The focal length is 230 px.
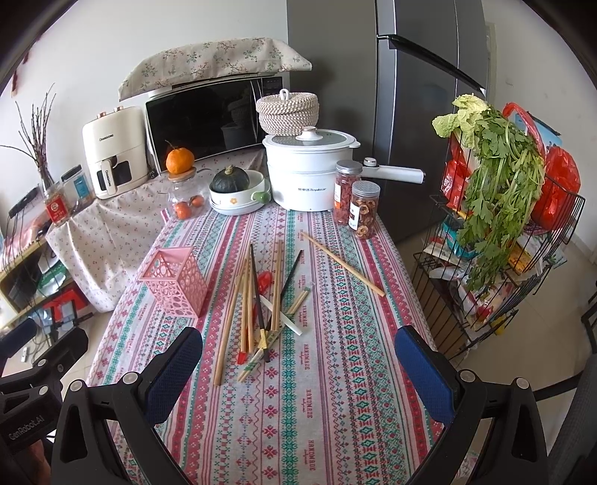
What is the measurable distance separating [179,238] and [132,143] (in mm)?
400

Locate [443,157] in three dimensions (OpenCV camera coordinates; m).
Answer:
(0.593, -0.434, 0.748)

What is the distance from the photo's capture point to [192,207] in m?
0.61

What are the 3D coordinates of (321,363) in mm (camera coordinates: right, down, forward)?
(30, 138, 293)

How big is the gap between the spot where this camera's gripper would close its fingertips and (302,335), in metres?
0.21

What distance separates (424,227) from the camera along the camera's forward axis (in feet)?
3.22

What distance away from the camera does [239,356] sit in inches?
11.86

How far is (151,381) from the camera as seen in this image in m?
0.06

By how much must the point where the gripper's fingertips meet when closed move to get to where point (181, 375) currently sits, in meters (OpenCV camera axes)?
(-0.052, 0.012, -0.049)

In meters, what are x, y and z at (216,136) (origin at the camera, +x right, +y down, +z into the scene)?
(-0.263, -0.395, 0.610)

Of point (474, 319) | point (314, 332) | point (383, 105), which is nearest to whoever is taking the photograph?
point (314, 332)

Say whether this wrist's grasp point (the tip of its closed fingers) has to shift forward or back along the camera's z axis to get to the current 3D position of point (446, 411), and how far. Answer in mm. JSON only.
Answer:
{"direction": "back", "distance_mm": 75}

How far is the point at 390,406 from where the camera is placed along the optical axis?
0.758 ft

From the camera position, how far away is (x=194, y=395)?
0.829 feet

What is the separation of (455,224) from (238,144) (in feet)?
2.20

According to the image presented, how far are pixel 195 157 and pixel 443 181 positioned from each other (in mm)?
691

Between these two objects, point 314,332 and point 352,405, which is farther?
point 314,332

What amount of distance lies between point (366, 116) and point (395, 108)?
0.382ft

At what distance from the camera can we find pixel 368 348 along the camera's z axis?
0.998ft

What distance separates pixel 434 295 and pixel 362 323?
0.31 m

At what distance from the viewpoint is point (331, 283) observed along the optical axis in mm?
403

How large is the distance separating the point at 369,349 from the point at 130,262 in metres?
0.80

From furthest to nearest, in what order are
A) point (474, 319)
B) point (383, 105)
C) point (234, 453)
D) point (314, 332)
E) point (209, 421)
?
point (383, 105), point (474, 319), point (314, 332), point (209, 421), point (234, 453)

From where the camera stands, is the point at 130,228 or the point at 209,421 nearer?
the point at 209,421

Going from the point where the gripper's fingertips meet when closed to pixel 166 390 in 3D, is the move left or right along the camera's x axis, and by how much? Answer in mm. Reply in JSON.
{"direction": "left", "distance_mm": 52}

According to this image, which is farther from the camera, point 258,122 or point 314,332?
point 258,122

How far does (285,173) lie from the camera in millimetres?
499
